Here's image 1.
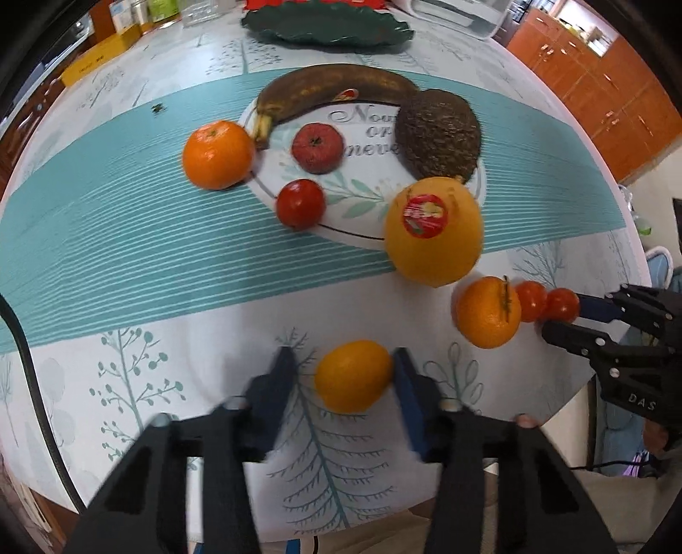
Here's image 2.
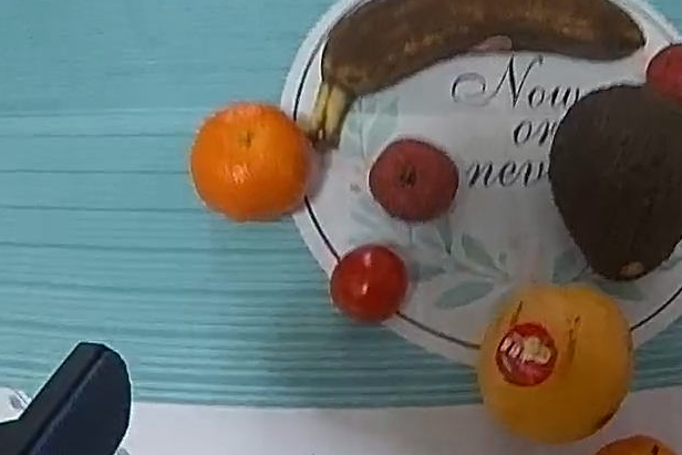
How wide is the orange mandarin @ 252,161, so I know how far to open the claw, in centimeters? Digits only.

4.6

